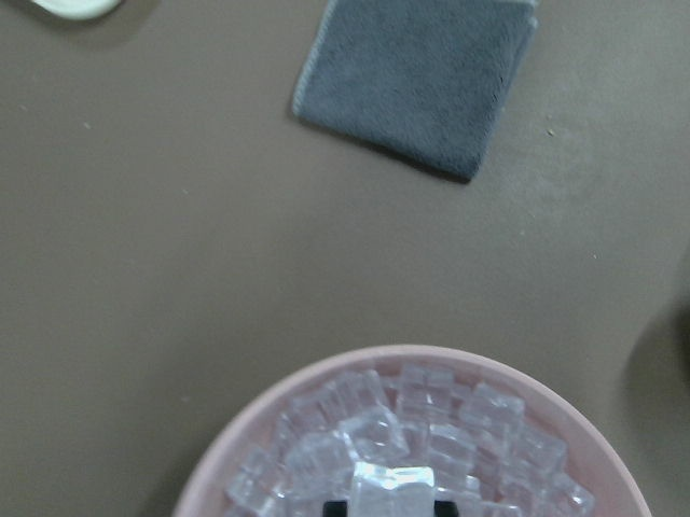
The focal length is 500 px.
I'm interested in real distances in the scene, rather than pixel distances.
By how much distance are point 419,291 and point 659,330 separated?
14.9cm

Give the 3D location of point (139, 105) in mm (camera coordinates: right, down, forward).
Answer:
(-131, -96, 315)

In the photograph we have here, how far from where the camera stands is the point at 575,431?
21.0 centimetres

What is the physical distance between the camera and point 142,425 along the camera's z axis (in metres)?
0.29

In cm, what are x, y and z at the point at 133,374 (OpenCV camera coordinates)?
(-12.6, 7.0, 29.5)

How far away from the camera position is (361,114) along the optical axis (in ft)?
1.00

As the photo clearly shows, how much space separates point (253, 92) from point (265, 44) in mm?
33

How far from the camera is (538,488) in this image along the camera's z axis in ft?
0.76

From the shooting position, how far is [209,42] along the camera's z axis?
1.054 ft

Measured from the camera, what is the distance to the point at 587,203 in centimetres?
31.4

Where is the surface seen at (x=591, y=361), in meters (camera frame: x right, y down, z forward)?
(0.149, 0.063, 0.302)

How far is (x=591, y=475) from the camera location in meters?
0.22

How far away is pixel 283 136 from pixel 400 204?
0.281ft

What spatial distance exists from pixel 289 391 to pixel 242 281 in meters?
0.11

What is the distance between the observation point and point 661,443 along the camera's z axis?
0.975 ft

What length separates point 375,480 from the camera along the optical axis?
15.9cm

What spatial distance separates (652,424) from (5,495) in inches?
15.05

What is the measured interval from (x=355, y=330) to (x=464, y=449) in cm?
9.5
